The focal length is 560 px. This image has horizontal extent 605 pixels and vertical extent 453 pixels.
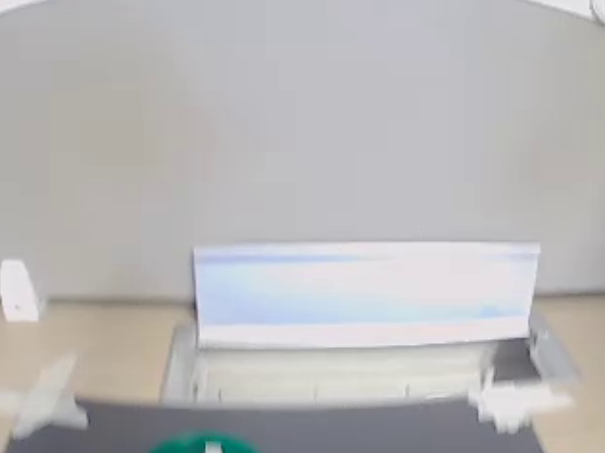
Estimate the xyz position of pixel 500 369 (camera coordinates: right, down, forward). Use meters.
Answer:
(0.171, 0.121, 0.429)

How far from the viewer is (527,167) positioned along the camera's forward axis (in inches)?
17.28

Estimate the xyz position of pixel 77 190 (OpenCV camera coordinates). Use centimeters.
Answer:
(-19.5, -3.3, 43.7)

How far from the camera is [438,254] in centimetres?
46.0

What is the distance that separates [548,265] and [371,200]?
19.6 centimetres

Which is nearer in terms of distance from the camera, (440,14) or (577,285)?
(440,14)

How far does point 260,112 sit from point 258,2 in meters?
0.09

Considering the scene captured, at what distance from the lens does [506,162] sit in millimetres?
437

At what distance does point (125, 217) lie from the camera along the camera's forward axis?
0.45 metres

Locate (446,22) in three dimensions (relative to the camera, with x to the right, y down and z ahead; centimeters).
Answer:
(11.3, -16.4, 38.5)

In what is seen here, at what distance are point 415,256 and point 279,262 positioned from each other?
0.377ft

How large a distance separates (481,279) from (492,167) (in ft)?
0.33

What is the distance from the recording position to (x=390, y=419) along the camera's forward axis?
36.5 cm

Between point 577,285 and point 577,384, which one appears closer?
point 577,384

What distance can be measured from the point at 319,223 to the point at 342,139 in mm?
75

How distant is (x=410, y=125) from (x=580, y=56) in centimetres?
18.3

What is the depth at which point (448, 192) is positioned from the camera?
1.471 ft

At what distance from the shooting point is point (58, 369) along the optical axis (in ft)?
1.32

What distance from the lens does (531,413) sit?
0.36 metres

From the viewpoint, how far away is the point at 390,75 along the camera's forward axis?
40.6 centimetres
